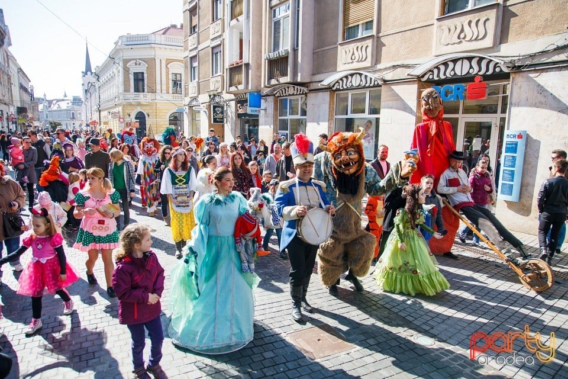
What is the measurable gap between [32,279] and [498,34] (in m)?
9.99

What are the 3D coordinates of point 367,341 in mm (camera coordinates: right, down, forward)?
(904, 1645, 4027)

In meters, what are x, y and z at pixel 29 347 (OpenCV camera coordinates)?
(-2.59, 1.61, 3.80)

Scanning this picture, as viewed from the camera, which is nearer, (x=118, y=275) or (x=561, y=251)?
(x=118, y=275)

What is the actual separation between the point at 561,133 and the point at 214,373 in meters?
8.08

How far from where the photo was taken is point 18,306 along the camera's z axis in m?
4.71

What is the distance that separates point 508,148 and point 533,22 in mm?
2687

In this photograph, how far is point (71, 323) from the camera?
429cm

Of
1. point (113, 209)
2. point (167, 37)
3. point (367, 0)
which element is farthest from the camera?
point (167, 37)

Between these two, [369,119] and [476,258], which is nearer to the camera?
[476,258]

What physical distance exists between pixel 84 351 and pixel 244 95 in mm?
16240

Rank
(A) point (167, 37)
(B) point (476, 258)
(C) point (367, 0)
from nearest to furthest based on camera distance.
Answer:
(B) point (476, 258), (C) point (367, 0), (A) point (167, 37)

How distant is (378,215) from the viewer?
6418mm

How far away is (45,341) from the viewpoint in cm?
391

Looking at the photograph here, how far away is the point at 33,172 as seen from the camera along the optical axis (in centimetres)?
1016

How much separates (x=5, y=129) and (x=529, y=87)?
4769cm

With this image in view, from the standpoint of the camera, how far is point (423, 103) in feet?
19.8

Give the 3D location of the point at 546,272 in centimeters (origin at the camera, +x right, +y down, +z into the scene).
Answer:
(364, 115, 518)

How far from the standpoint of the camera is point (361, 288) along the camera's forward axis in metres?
5.29

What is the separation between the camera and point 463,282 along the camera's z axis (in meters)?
5.67

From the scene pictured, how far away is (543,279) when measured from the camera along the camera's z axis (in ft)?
17.4

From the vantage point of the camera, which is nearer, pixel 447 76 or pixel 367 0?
pixel 447 76

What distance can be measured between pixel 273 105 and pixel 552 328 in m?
14.0
